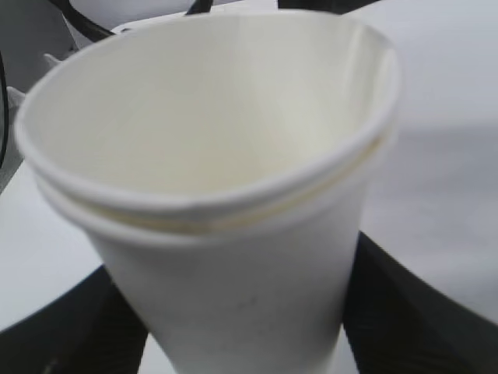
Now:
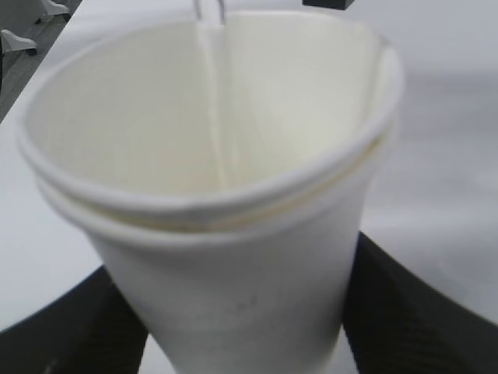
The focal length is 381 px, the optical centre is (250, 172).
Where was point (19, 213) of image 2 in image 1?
[23, 277]
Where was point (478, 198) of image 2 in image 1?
[466, 251]
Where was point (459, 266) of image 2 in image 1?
hidden
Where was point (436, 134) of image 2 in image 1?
[422, 188]
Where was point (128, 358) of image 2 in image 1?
on the gripper
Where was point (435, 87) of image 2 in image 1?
[419, 143]
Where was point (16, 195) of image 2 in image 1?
[21, 258]
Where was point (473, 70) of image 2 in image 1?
[453, 125]
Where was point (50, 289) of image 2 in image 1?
hidden
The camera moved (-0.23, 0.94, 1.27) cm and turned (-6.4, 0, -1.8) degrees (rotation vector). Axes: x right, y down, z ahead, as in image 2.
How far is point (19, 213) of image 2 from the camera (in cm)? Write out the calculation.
Match in image 1: (23, 277)
Lens distortion: small
Corrected for the turn = (23, 277) rotated by (6.4, 0, 1.8) degrees = (26, 225)
Disparity in y = 225 − 213 = 12 px
Pixels from centre = 225 − 172 = 53 px
Depth = (focal length × move down − pixels from centre × move ahead) ÷ disparity = (381 × 0.94 − 53 × 1.27) ÷ 12 = (358.14 − 67.31) ÷ 12 = 290.83 ÷ 12 = 24.2 cm
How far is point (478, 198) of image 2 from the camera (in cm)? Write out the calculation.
Match in image 1: (466, 251)
Lens distortion: small
Corrected for the turn = (466, 251) rotated by (6.4, 0, 1.8) degrees = (460, 214)
Disparity in x = 460 − 478 = -18 px
Pixels from centre = 460 − 250 = 210 px
Depth = (focal length × move right − pixels from centre × move ahead) ÷ disparity = (381 × (-0.23) − 210 × 1.27) ÷ (-18) = (-87.63 − 266.7) ÷ (-18) = -354.33 ÷ (-18) = 19.7 cm
